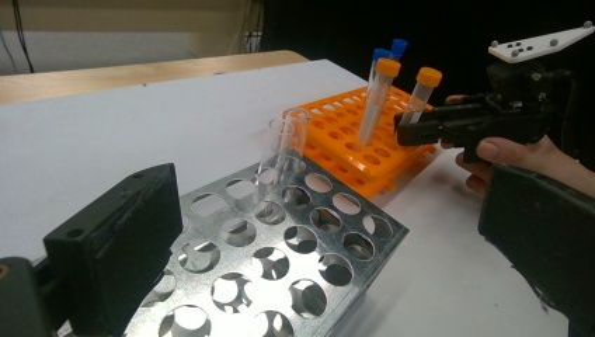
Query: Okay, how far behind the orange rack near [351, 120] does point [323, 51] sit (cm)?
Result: approximately 108 centimetres
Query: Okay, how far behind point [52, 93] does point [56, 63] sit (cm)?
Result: approximately 126 centimetres
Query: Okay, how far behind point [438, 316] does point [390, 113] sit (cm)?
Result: approximately 16 centimetres
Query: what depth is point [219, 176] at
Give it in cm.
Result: approximately 29 centimetres
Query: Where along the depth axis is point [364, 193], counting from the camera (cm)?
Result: approximately 30 centimetres
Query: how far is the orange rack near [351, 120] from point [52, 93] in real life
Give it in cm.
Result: approximately 36 centimetres
